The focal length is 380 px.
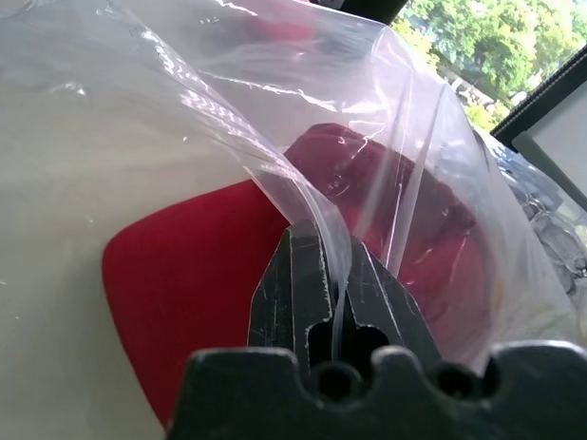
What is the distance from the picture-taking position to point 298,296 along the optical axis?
0.066 meters

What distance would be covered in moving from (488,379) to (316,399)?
2.8 cm

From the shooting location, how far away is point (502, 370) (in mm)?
56

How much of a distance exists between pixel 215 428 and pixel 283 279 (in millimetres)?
28

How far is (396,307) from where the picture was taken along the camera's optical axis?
69 mm

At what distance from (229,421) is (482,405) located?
1.39 inches

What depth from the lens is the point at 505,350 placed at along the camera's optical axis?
6.0 cm

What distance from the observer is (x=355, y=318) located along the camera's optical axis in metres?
0.067

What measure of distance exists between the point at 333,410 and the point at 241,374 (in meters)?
0.015

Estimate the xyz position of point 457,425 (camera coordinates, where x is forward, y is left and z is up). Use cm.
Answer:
(5.1, -2.3, -2.9)

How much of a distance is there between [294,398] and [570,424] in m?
0.038

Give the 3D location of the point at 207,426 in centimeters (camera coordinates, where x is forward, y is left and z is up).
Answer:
(4.9, 1.1, -2.8)

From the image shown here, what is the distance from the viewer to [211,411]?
5.1 centimetres

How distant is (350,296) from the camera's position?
2.75 inches

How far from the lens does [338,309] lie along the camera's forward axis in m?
0.072

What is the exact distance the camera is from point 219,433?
49 millimetres

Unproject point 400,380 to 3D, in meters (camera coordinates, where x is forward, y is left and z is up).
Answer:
(0.064, -0.018, -0.028)

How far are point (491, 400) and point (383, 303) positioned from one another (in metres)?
0.023
